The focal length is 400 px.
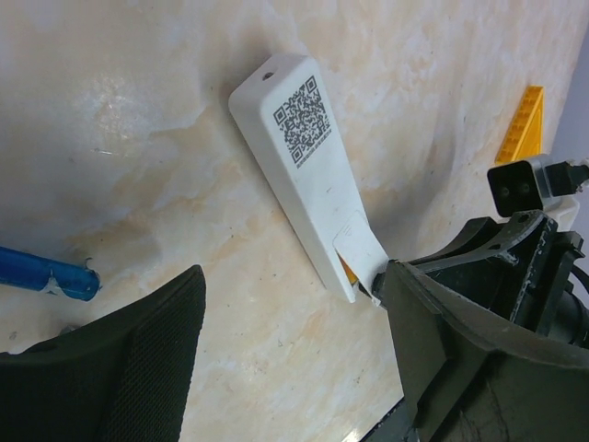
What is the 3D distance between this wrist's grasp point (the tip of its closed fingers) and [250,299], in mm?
65

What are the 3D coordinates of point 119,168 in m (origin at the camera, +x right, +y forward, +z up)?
(-0.060, 0.137, 0.018)

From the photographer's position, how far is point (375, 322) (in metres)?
0.326

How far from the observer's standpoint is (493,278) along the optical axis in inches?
9.84

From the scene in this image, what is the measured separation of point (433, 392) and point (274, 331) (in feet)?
0.457

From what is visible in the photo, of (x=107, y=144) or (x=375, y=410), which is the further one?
(x=375, y=410)

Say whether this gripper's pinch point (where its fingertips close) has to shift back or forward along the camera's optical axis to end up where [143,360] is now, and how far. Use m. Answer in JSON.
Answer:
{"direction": "back", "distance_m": 0.064}

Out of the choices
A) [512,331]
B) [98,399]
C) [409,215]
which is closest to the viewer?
[98,399]

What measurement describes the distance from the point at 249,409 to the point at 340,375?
0.315 feet

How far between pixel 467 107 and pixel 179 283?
0.982 feet

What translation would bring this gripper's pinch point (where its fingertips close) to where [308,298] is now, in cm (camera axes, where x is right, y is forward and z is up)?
(0.6, 9.6, -2.8)

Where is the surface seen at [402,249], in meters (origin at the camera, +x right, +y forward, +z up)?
(0.088, 0.321, -0.023)

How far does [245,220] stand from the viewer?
18.7 cm

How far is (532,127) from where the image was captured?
44.4 centimetres

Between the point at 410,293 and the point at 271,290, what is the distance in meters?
0.105

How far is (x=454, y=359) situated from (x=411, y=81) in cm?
21.0

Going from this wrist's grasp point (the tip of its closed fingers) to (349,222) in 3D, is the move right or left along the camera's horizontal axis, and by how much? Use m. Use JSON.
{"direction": "right", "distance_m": 0.026}

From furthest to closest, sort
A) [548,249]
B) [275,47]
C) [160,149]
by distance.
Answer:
[548,249] → [275,47] → [160,149]

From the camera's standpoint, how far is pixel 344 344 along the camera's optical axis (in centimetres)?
29.8

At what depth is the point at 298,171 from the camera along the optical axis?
0.170 m

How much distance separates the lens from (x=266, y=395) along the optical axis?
0.797 ft

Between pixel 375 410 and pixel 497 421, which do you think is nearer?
pixel 497 421

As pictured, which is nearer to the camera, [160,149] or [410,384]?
[410,384]

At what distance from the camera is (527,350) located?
77 millimetres

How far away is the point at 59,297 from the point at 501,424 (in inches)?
5.27

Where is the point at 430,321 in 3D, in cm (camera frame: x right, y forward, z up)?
(3.6, 10.4, -2.7)

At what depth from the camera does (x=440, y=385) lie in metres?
0.096
